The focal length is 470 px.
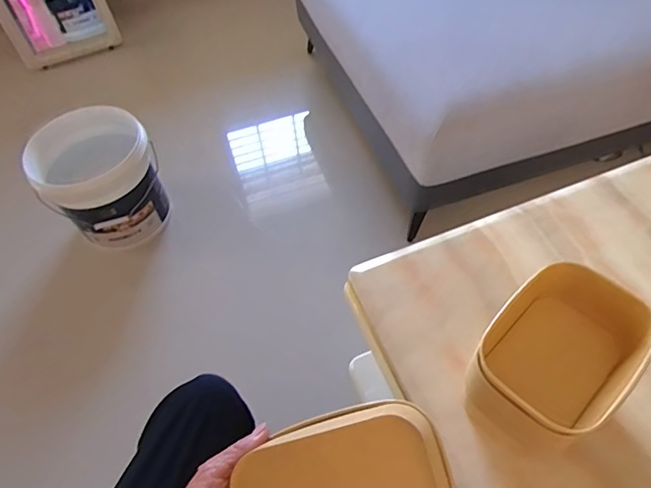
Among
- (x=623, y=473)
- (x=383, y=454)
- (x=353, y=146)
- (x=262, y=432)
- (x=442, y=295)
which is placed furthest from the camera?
(x=353, y=146)

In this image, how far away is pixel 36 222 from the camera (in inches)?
47.24

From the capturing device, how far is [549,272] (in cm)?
47.6

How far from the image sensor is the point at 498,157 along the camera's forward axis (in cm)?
97.7

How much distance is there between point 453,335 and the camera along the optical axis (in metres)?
0.595

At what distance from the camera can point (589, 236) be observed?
26.05 inches

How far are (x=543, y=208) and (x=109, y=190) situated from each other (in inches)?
35.09

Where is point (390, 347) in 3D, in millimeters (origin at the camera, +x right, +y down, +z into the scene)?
(83, 131, 592)

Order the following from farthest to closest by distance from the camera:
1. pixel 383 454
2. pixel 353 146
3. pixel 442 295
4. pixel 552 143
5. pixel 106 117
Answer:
pixel 353 146, pixel 106 117, pixel 552 143, pixel 442 295, pixel 383 454

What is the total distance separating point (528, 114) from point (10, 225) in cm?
126.8

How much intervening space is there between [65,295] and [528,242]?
3.972ft

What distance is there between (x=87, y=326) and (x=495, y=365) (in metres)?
1.242

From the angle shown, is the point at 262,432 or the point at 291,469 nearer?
the point at 291,469

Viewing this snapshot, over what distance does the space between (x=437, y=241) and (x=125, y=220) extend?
796 millimetres

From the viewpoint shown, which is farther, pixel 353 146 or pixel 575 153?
pixel 353 146

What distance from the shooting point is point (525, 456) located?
1.656 feet

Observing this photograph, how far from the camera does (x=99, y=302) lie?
52.93 inches

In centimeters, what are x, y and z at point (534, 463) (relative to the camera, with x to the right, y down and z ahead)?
(22.4, 23.6, 50.0)

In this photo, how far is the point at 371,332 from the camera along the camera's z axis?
0.605m

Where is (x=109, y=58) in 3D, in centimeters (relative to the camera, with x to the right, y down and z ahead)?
(-81.6, -70.0, 175.9)

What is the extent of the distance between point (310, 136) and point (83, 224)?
1.153 meters

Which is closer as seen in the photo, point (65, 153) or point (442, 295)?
point (442, 295)

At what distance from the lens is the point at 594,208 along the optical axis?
0.687 metres
